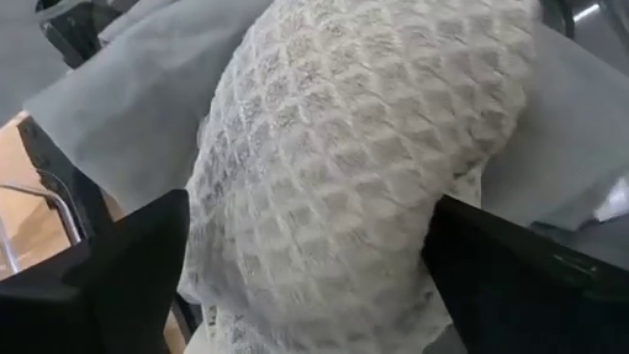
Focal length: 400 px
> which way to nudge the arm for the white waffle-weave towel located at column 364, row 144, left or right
Right
